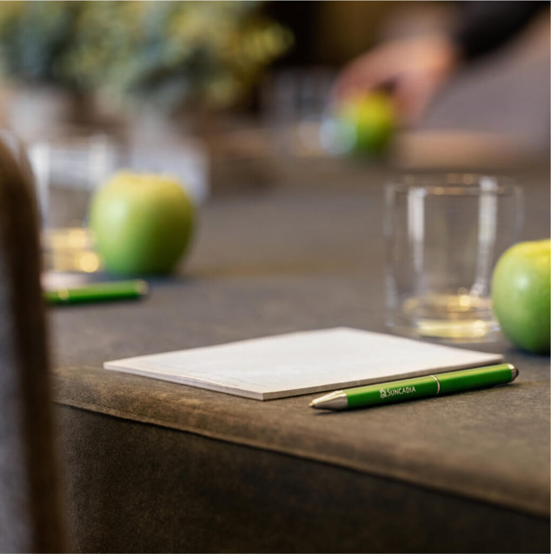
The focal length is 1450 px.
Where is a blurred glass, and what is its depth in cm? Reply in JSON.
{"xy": [446, 252], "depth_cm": 95.2}
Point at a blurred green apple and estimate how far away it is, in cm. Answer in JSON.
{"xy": [141, 223], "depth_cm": 109.9}
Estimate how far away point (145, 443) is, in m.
0.745
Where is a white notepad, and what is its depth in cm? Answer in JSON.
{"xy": [303, 363], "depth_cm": 80.0}
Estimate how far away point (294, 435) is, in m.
0.697
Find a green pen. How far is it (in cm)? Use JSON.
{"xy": [416, 388], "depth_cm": 74.6}
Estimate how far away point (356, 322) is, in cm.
95.0
